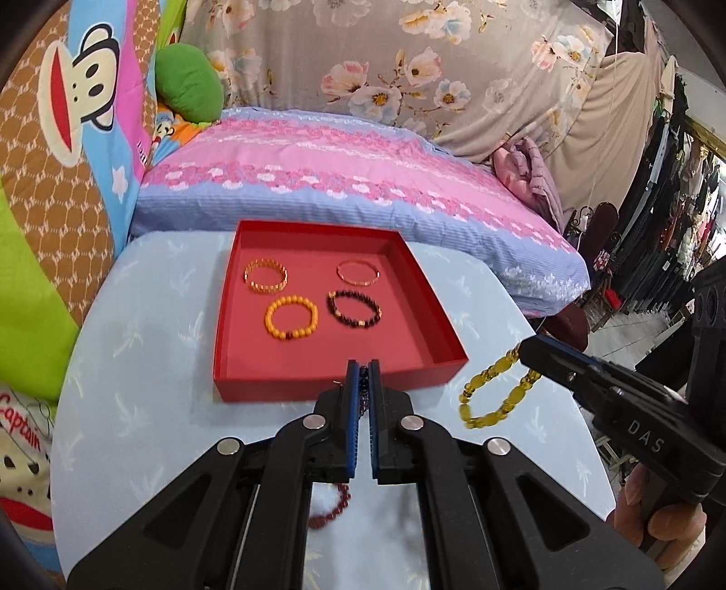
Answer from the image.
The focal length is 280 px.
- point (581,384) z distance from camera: 9.9 cm.
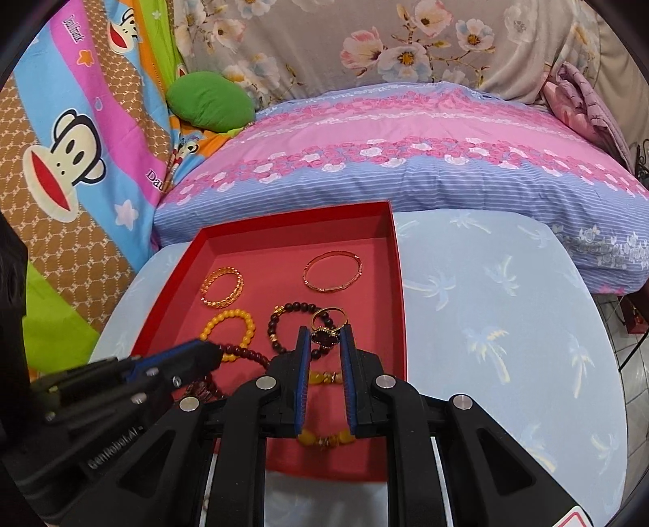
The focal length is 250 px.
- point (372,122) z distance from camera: 51.5 cm.
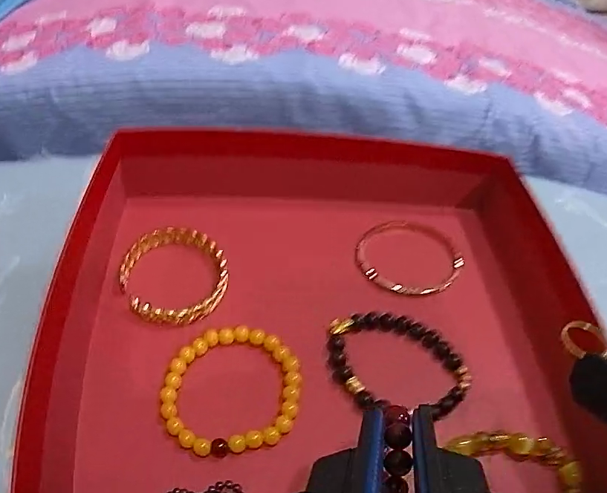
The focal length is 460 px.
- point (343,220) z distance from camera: 27.6 cm.
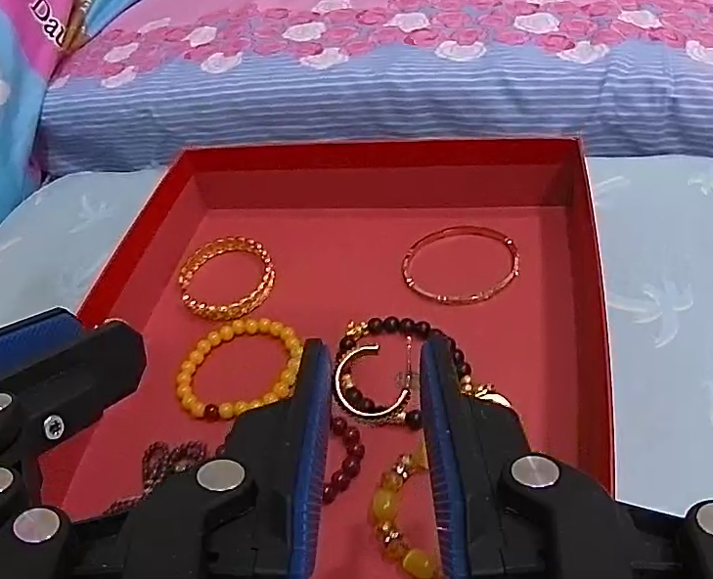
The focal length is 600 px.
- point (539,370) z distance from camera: 27.0 cm.
